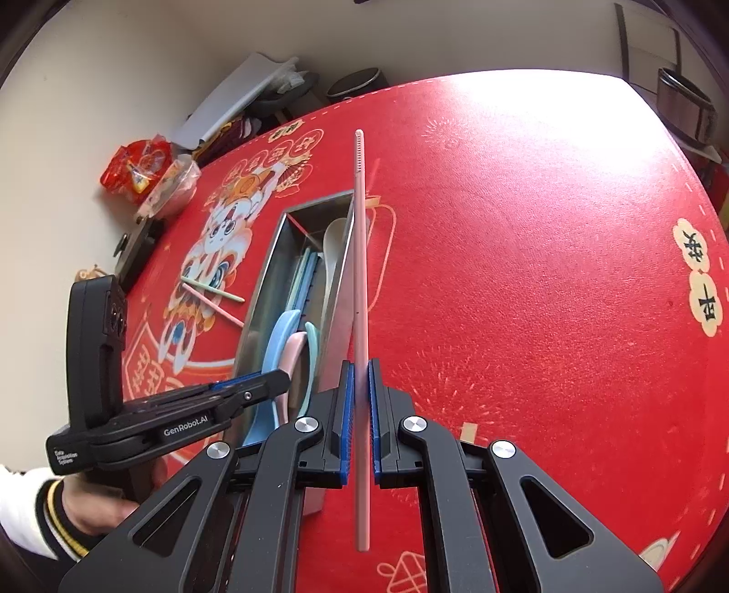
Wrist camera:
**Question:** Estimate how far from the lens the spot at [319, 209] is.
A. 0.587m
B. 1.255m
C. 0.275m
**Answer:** C.

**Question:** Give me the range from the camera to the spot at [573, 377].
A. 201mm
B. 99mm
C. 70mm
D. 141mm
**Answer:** D.

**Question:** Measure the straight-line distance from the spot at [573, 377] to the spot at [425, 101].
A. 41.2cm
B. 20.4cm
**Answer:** A.

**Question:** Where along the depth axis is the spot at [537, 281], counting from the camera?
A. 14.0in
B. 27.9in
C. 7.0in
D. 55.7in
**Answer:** C.

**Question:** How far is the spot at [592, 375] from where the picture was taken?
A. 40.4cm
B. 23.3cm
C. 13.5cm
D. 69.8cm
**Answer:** C.

